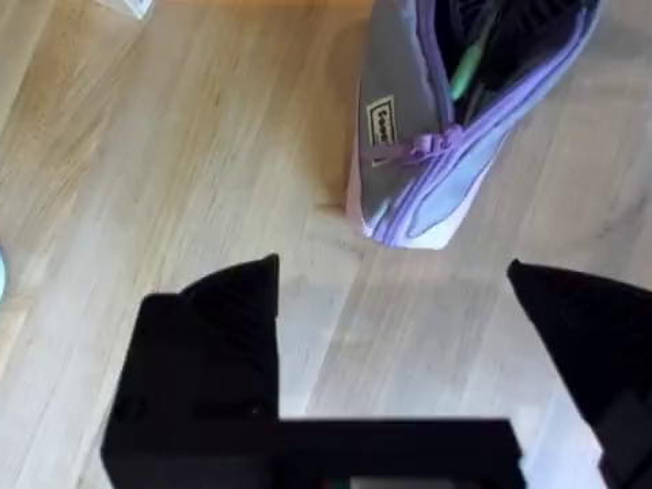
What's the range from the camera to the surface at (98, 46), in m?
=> Approximately 0.398 meters.
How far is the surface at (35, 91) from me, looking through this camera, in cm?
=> Approximately 39.7 centimeters.
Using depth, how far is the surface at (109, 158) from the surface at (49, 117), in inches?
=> Approximately 2.7 inches.
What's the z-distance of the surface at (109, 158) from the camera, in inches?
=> Approximately 15.0 inches.
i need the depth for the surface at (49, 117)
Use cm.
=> Approximately 39.2 centimeters.
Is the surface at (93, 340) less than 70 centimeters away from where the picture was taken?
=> Yes.
